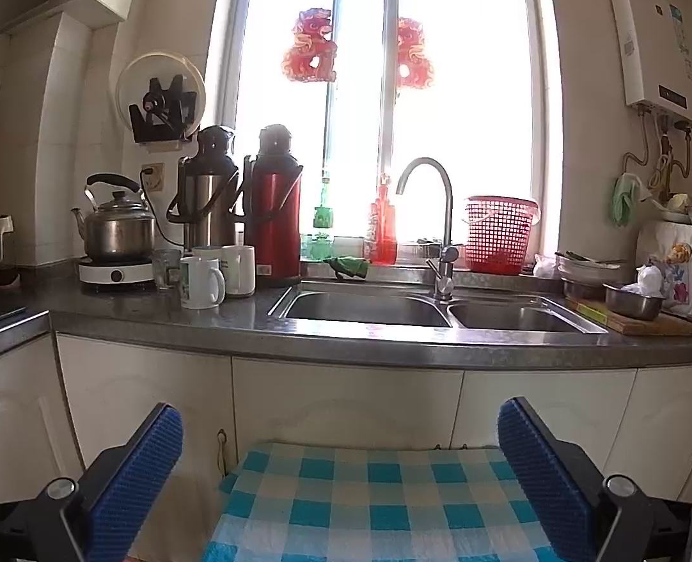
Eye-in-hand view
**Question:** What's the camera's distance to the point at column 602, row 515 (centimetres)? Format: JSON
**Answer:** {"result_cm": 6.2}

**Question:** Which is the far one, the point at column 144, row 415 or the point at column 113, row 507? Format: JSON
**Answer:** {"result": "point at column 144, row 415"}

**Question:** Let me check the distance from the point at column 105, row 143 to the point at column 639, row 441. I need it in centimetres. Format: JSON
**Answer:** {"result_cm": 168.7}

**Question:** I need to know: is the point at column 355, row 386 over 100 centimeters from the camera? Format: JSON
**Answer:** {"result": false}

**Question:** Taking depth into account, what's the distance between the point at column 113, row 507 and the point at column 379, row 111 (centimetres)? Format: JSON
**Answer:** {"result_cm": 130.2}

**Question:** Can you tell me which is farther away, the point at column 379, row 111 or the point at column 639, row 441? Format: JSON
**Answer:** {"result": "point at column 379, row 111"}

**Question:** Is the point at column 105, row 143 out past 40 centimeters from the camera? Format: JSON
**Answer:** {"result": true}

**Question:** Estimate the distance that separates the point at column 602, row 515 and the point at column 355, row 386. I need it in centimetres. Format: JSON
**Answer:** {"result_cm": 61.3}

